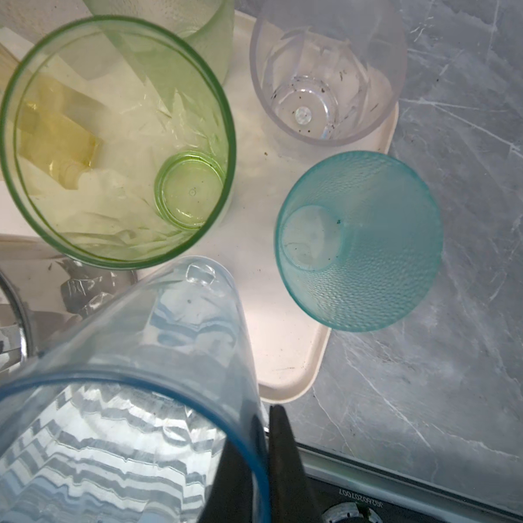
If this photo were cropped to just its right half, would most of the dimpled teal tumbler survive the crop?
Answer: yes
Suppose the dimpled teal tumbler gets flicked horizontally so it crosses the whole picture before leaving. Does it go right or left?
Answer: left
